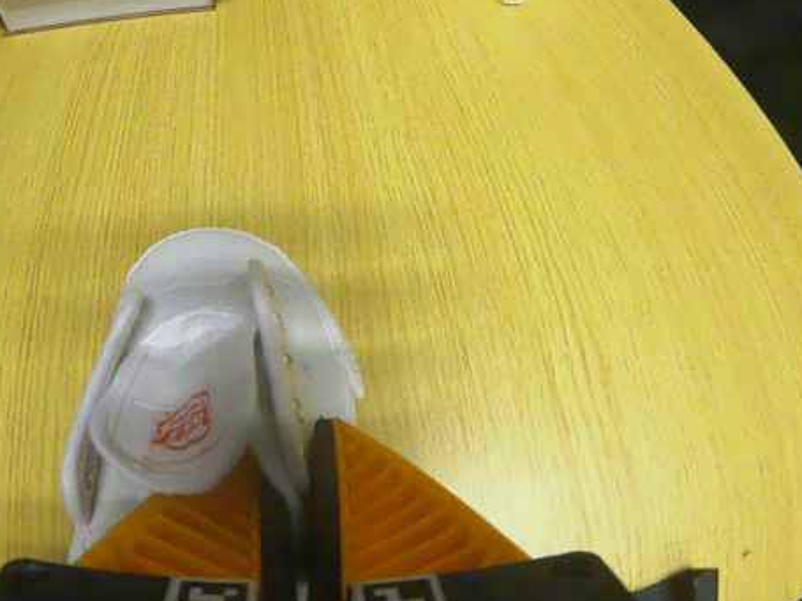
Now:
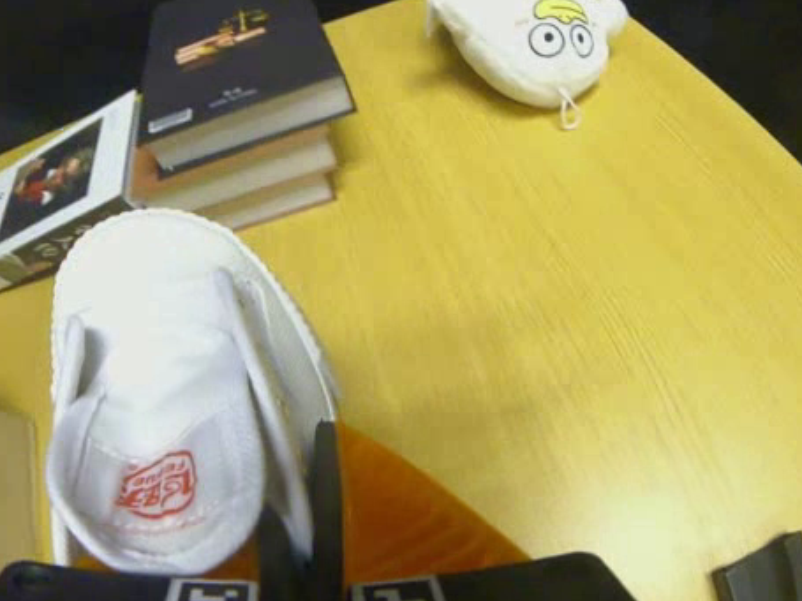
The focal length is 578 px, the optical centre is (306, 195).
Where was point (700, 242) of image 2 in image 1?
[643, 152]
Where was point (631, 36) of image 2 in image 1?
out of view
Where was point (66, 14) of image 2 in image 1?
out of view
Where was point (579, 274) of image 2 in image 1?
[478, 145]
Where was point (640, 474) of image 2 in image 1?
[508, 431]
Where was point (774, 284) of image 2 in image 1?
[728, 227]
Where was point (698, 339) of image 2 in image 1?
[622, 263]
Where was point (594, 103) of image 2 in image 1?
out of view
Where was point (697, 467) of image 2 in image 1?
[592, 440]
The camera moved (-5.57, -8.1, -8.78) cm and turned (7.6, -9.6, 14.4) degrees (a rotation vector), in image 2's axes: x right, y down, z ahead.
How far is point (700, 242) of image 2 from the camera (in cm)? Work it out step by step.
Same point in image 1: (643, 152)
Lens distortion: too large to triangulate
Depth ~ 33.7 cm
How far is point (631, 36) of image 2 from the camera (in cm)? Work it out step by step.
Same point in image 1: out of view, so can't triangulate
Depth ~ 50.2 cm
